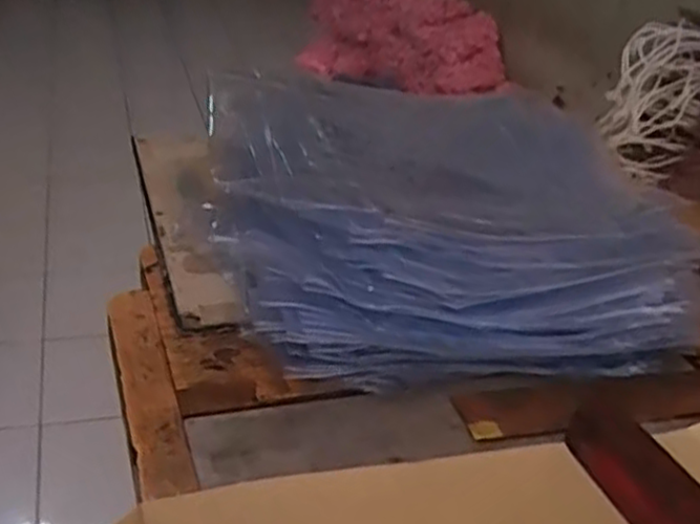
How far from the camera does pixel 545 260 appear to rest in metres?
0.60

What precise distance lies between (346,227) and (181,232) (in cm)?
22.6

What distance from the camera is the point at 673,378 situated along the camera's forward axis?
2.091 feet

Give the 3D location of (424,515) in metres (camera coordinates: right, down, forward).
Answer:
(0.044, 0.151, 0.472)

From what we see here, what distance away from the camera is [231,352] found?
577 millimetres

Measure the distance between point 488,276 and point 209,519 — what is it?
0.882 feet

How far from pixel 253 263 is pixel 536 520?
259 mm

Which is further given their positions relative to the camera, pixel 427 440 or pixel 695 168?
pixel 695 168

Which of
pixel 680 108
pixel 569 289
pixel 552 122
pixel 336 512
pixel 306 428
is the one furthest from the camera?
pixel 680 108

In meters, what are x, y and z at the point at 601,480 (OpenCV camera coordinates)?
(0.132, 0.115, 0.423)

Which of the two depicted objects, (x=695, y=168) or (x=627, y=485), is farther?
(x=695, y=168)

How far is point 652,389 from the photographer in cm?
62.2

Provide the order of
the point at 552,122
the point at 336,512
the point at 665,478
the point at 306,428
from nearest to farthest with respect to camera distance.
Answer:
the point at 665,478
the point at 336,512
the point at 306,428
the point at 552,122

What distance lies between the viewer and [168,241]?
0.71 meters

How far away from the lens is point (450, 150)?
817mm

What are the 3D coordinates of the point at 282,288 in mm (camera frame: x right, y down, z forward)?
(-48, 19, 553)

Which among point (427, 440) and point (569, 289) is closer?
point (427, 440)

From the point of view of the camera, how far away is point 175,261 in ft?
2.21

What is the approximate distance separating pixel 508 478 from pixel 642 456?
4.77 inches

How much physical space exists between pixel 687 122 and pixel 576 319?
0.47 metres

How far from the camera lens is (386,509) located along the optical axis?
0.47m

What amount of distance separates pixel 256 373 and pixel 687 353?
0.36m

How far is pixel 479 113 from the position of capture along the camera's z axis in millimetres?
866
